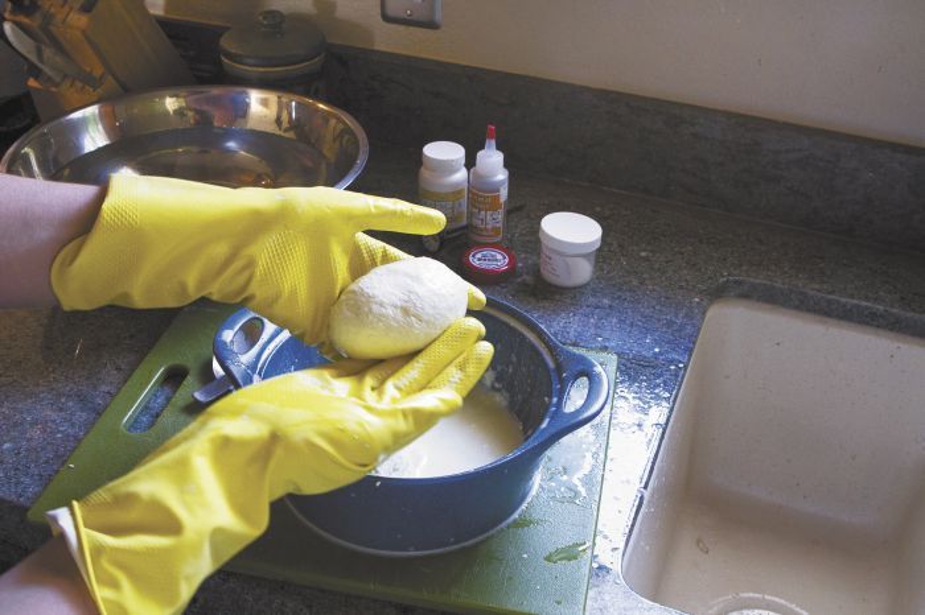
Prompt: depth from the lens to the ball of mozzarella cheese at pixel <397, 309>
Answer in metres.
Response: 1.011 m.

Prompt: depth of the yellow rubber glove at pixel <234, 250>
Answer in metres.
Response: 1.013 m.

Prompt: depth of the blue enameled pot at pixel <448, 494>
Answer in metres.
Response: 0.966 m.

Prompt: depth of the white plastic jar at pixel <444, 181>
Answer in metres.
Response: 1.290 m.

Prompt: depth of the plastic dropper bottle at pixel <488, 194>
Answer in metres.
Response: 1.285 m.

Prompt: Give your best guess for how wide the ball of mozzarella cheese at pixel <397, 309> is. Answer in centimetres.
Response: 7.1 cm.

